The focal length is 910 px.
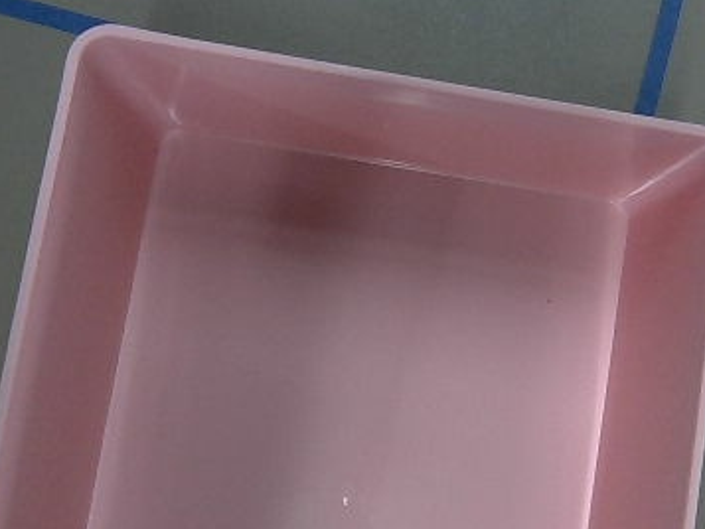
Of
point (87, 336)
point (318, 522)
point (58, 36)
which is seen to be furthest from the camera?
point (58, 36)

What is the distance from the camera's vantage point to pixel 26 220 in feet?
1.41

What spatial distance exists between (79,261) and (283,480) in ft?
0.44

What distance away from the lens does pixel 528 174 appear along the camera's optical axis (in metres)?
0.41

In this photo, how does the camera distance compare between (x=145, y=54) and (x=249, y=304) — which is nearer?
(x=145, y=54)

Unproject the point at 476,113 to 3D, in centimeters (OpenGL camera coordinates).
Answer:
(4.8, 5.8, -34.8)

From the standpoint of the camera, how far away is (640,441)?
1.208 ft

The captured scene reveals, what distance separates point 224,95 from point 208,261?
82mm

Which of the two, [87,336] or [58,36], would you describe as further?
[58,36]

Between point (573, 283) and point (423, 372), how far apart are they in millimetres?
82

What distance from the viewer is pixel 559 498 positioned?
41.0cm

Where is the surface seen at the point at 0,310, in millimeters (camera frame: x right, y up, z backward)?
(-158, -21, -427)

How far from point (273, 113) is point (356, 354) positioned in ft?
0.38

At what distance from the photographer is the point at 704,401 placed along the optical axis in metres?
0.32

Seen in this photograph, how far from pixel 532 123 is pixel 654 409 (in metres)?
0.12

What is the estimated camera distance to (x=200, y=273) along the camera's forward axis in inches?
16.69

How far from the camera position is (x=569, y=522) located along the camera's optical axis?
40.8cm

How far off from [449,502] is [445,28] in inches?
8.77

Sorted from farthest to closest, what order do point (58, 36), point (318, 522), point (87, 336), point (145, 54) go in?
point (58, 36) → point (318, 522) → point (87, 336) → point (145, 54)

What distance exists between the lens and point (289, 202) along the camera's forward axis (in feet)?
1.40

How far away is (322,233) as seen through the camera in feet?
1.39

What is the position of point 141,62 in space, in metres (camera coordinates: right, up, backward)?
(-0.080, 0.077, -0.356)
